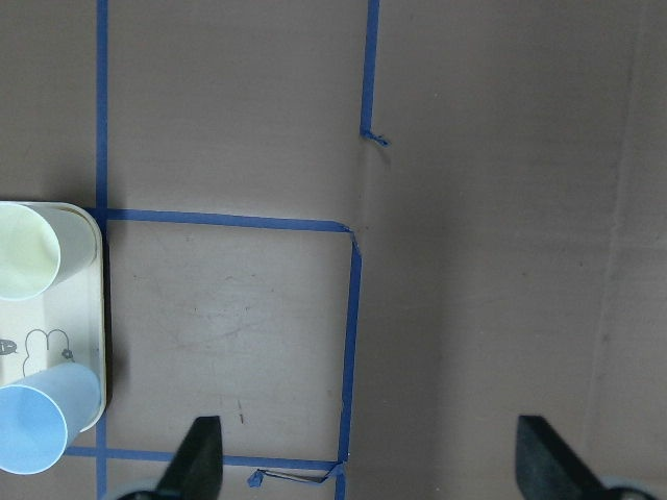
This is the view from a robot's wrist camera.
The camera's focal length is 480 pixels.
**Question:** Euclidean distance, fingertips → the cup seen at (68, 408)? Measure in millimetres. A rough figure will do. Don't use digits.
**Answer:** three hundred forty millimetres

